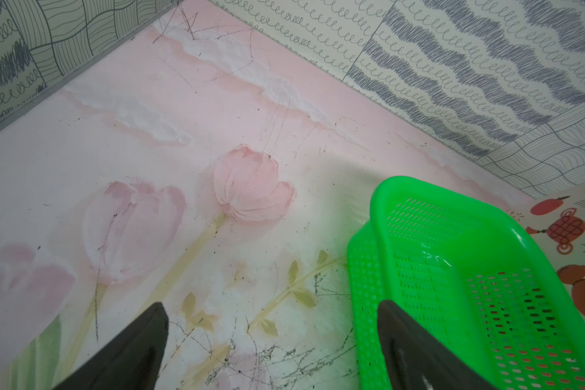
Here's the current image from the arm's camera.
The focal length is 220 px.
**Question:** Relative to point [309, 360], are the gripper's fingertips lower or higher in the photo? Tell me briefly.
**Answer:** In the photo, the gripper's fingertips appear higher than point [309, 360].

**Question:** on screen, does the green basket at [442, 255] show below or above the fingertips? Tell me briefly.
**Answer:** The green basket at [442, 255] appears above the fingertips in the picture.

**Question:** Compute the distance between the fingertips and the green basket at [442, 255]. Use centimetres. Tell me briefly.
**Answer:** Looks like 36.5 centimetres.

